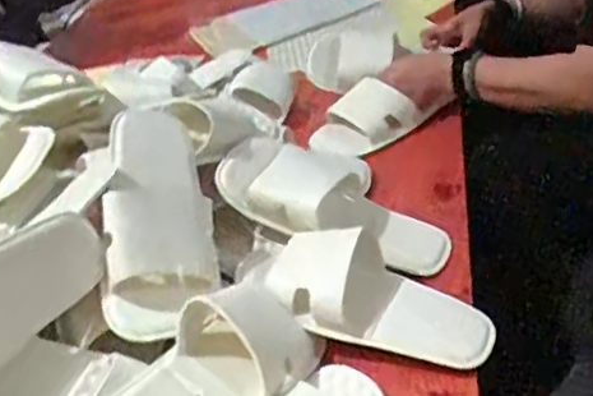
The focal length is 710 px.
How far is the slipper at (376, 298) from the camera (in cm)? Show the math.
Edge pixels: (289, 239), (474, 368)
Physical span parallel to the image plane ≈ 22.6 cm
Span in the image = √((474 − 289)² + (368 − 239)²) = 226 px
Distance from the camera = focal length × physical span / span in the image = 710 × 22.6 / 226 = 71.0 cm
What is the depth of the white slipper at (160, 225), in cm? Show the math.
Edge pixels: (158, 110), (157, 341)
Physical span parallel to the image plane ≈ 23.1 cm
Span in the image = √((158 − 157)² + (341 − 110)²) = 231 px
Distance from the camera = focal length × physical span / span in the image = 710 × 23.1 / 231 = 71.0 cm
